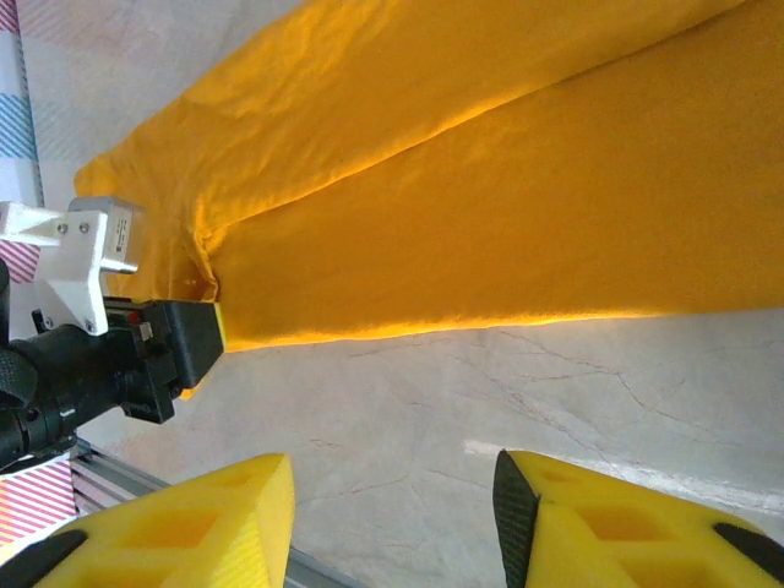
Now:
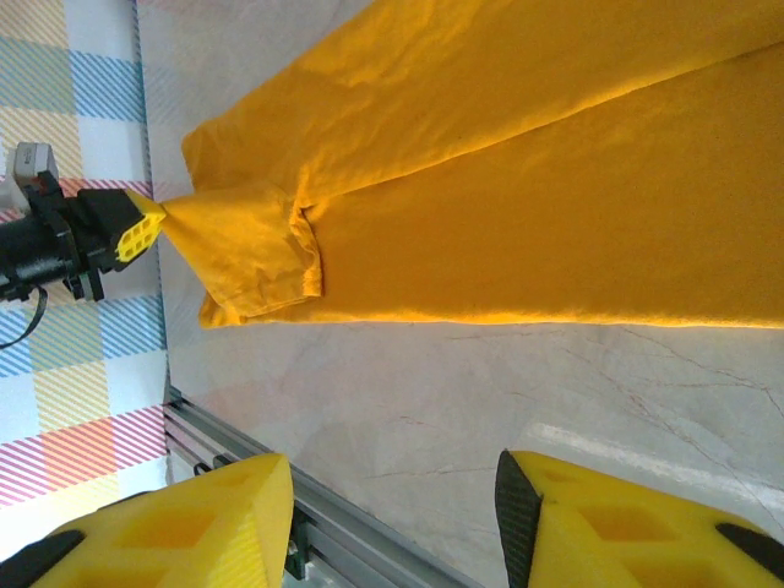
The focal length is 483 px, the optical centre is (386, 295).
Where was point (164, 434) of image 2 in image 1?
[72, 491]
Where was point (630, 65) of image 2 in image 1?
[480, 90]
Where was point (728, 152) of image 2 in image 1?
[564, 164]
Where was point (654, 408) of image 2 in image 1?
[532, 403]
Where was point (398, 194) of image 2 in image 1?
[291, 218]
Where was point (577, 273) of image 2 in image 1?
[454, 282]
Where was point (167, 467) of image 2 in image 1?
hidden
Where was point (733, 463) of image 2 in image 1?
[600, 445]
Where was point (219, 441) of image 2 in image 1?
[134, 491]
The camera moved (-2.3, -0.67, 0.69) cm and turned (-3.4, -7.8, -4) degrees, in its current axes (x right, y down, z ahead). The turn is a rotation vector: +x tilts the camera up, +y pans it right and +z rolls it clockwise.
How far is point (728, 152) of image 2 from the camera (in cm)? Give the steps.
Same point in image 1: (564, 164)
Lens distortion: small
With the camera's turn undone = (564, 164) rotated by (3.4, 7.8, 4) degrees = (658, 139)
Shift in x = 658 − 728 = -70 px
Pixels from centre = 658 − 386 = 272 px
Depth = (focal length × move right − pixels from centre × move ahead) / shift = (483 × (-2.3) − 272 × 0.69) / (-70) = (-1110.9 − 187.68) / (-70) = -1298.58 / (-70) = 18.6 cm
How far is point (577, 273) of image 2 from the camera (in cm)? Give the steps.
Same point in image 1: (454, 282)
Lens distortion: small
With the camera's turn undone = (454, 282) rotated by (3.4, 7.8, 4) degrees = (525, 260)
Shift in x = 525 − 577 = -52 px
Pixels from centre = 525 − 386 = 139 px
Depth = (focal length × move right − pixels from centre × move ahead) / shift = (483 × (-2.3) − 139 × 0.69) / (-52) = (-1110.9 − 95.91) / (-52) = -1206.81 / (-52) = 23.2 cm
